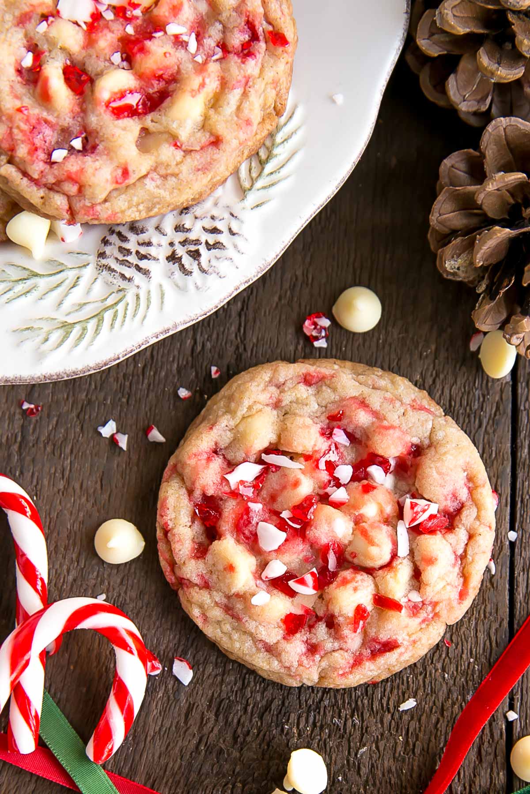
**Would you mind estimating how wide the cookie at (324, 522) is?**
To fit around the cookie at (324, 522), the fingers should spread 7.6 centimeters.

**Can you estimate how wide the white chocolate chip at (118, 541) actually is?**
The estimated width of the white chocolate chip at (118, 541) is 1.2 centimeters.

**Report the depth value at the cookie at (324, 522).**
The camera's distance to the cookie at (324, 522) comes out to 26.3 centimeters.

